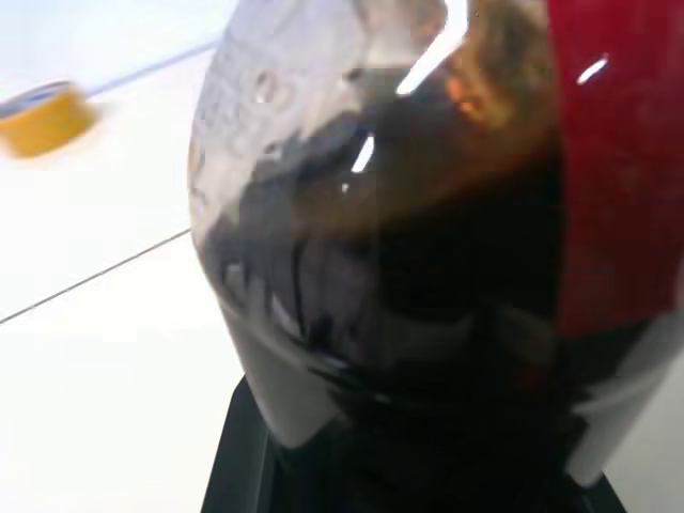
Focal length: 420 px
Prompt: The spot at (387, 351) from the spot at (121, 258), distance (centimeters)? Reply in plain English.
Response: Approximately 21.4 centimetres.

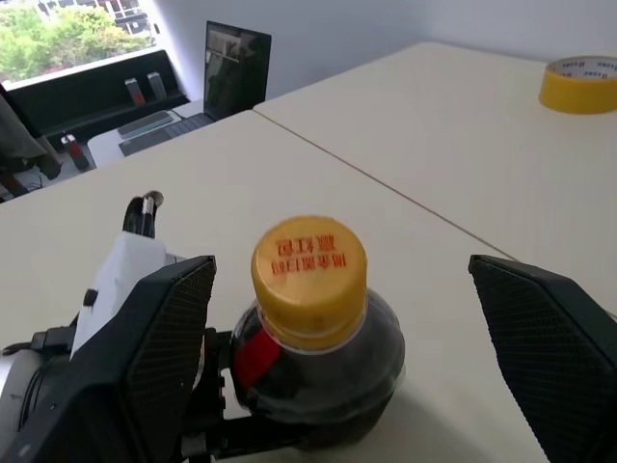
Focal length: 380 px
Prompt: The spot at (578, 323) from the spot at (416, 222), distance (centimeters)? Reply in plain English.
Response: Approximately 27.6 centimetres.

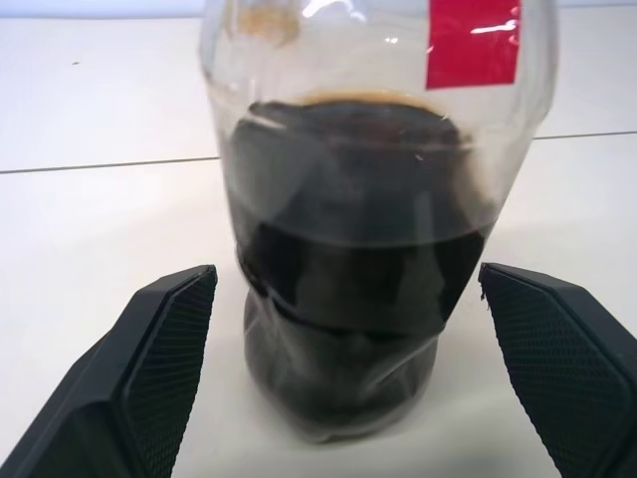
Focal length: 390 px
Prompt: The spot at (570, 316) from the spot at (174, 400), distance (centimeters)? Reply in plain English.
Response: Approximately 7.5 centimetres.

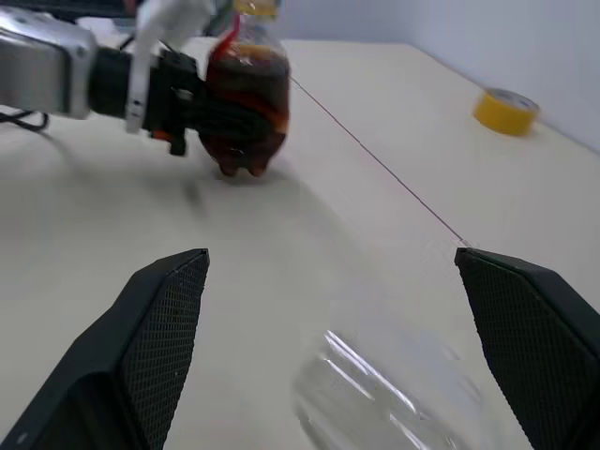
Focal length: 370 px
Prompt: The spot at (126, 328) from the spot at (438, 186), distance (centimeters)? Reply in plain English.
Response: Approximately 39.3 centimetres.

